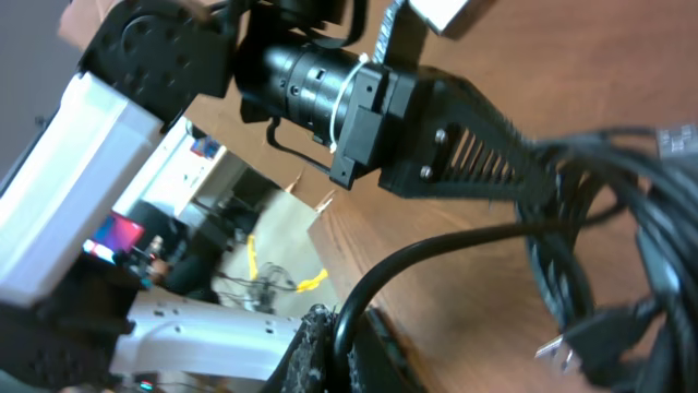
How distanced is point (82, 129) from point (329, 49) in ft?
0.51

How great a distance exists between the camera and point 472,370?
42.7cm

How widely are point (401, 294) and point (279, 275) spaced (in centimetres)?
243.1

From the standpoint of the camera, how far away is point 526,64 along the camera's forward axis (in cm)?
66.1

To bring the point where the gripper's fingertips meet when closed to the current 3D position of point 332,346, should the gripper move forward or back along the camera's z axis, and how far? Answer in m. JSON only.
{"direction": "back", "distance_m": 0.023}

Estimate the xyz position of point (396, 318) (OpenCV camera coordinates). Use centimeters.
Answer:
(8.0, 19.6, 56.2)

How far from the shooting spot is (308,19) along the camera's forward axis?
206 mm

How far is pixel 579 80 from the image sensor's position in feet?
1.79

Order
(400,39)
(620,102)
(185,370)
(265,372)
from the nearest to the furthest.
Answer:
(400,39) < (185,370) < (265,372) < (620,102)

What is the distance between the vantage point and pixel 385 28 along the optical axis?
0.17 metres

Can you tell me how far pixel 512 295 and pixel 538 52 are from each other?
46.7 centimetres

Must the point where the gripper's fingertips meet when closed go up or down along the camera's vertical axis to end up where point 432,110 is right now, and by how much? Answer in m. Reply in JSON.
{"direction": "up", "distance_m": 0.077}

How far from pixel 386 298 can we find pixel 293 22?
1.605ft

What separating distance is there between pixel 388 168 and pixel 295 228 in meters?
3.01

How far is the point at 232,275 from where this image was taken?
3.57 meters

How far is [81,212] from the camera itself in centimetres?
23.8

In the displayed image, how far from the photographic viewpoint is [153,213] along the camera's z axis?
343.6cm

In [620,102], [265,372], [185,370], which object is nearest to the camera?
[185,370]

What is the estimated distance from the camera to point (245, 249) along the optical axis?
369.8 centimetres

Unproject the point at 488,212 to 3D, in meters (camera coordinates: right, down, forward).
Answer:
(0.217, 0.027, 0.540)

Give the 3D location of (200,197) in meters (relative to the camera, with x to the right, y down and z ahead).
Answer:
(-1.514, 0.024, 3.669)

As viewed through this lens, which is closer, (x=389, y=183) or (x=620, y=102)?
(x=389, y=183)

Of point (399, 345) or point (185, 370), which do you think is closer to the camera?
point (185, 370)

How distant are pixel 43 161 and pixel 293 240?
283.5 cm

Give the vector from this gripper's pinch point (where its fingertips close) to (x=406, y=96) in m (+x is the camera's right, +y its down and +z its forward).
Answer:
(0.029, -0.081, 0.072)

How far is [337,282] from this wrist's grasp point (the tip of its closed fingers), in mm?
656

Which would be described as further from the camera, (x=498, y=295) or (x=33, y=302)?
(x=498, y=295)
